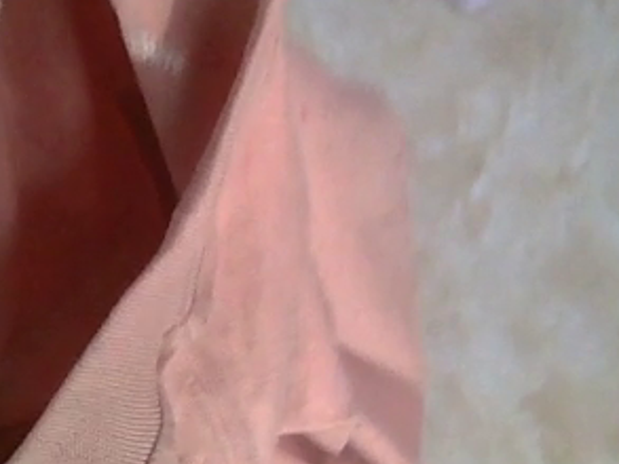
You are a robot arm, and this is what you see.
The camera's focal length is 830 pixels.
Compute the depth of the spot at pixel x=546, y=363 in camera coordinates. Maybe 37.7 cm.
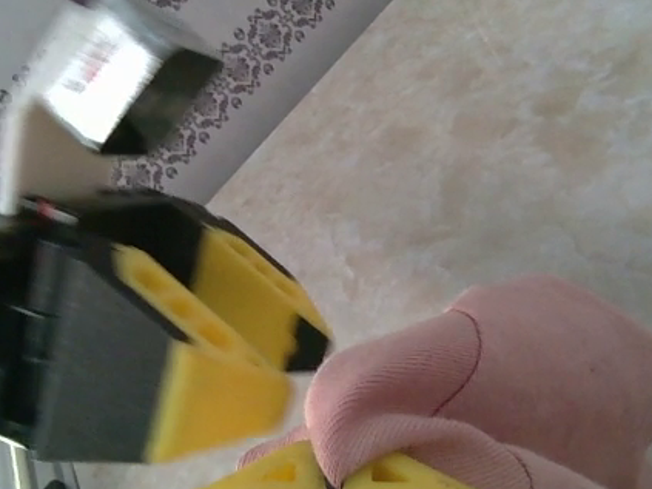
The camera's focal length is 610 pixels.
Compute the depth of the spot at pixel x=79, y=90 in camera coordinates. Maybe 17.4 cm.
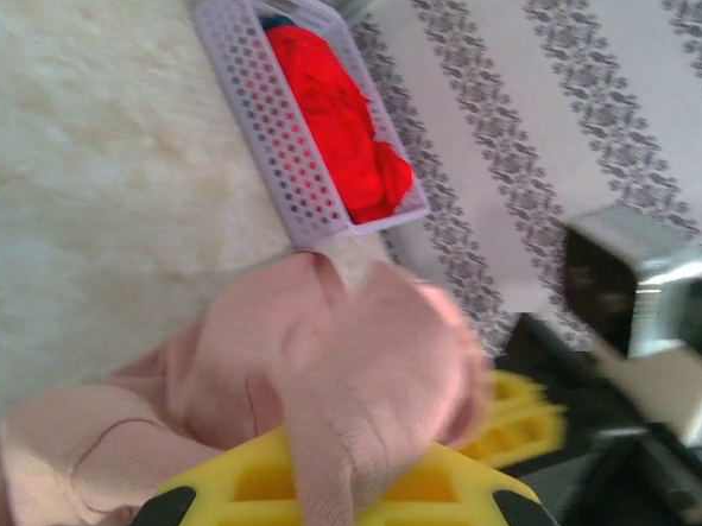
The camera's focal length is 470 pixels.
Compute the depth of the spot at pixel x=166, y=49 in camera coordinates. Maybe 49.0 cm.
